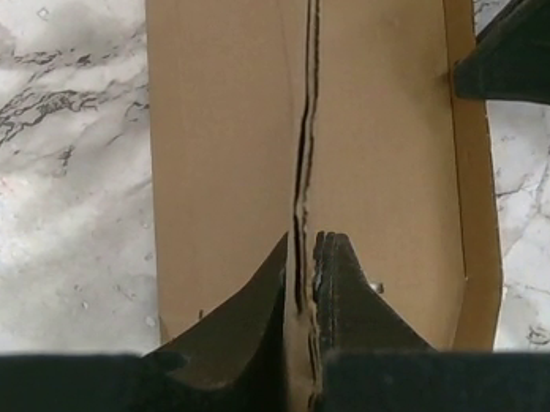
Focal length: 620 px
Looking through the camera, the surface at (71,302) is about 23.0cm away.
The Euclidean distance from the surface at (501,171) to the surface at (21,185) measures 20.0cm.
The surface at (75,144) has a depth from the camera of 23.3cm.
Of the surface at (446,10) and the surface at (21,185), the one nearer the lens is the surface at (21,185).
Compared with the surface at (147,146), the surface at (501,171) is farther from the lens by 3.9cm.
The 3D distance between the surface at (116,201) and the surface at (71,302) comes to 3.9cm.
